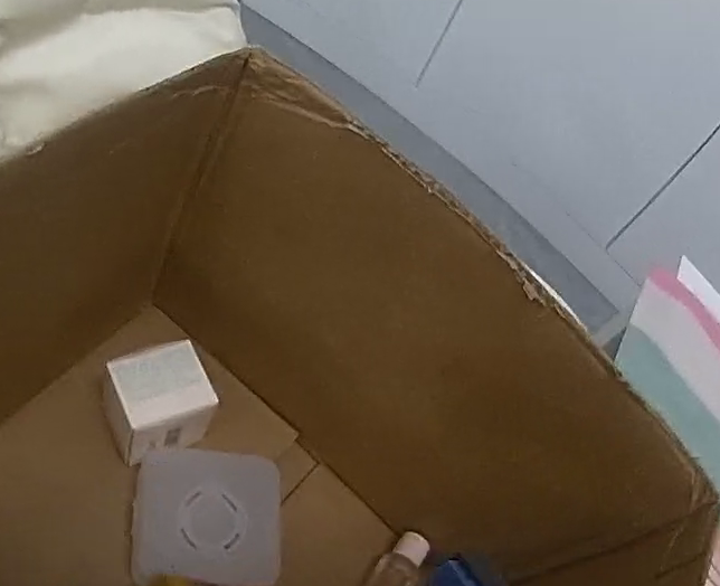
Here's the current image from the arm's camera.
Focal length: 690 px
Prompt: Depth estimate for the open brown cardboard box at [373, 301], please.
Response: 319 mm

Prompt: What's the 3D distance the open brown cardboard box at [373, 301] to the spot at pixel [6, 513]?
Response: 221 mm

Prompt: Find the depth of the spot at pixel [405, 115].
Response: 1313 mm

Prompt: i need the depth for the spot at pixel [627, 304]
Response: 1282 mm

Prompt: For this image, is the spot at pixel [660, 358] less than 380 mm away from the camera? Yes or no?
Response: no

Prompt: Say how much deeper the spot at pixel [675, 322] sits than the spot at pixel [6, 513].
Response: 270 mm

